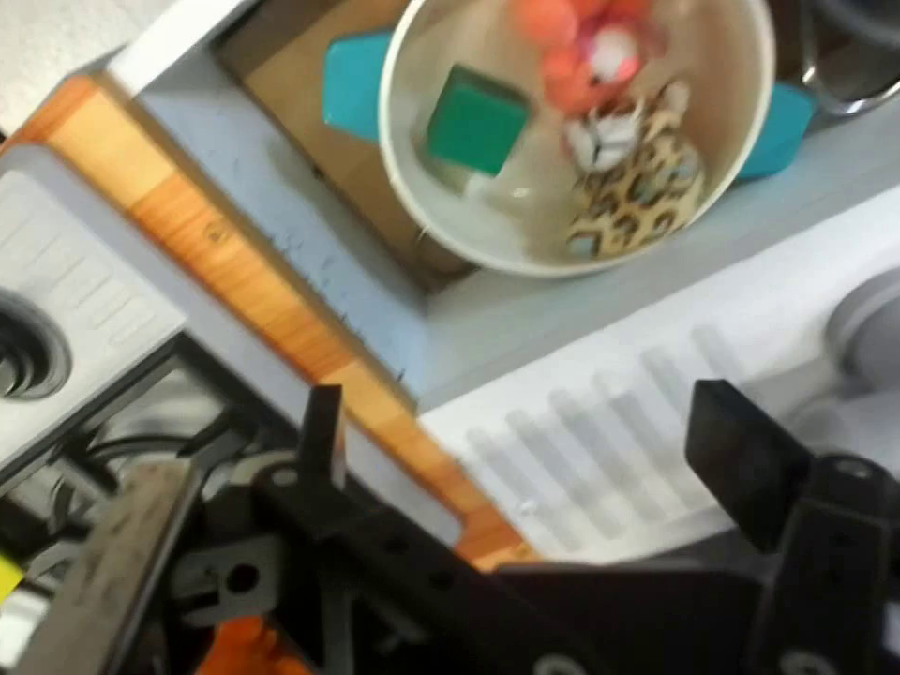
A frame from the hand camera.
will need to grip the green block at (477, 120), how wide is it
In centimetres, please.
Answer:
My estimate is 3.3 cm.
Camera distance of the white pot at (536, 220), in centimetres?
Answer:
Around 26.9 cm.
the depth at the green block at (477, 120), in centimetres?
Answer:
It's roughly 25.7 cm from the lens.
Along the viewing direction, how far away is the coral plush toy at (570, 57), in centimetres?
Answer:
It's 24.4 cm away.
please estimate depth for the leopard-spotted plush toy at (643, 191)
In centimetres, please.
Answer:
About 24.3 cm from the camera.
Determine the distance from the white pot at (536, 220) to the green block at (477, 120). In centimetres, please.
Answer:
Straight line: 4.5 cm.
